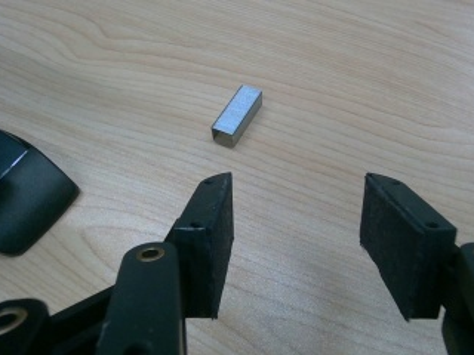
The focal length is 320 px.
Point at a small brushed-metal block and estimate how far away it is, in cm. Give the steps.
Location: (239, 114)
Endpoints: (225, 107), (249, 123)
Size in pixels = √((249 − 225)² + (123 − 107)²) = 29 px
Real size ≈ 1.5 cm
Distance = focal length × real size / size in pixels = 320 × 1.5 / 29 = 16.6 cm
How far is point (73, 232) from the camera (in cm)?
14.1
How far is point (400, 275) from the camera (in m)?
0.08
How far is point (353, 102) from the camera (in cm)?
18.6
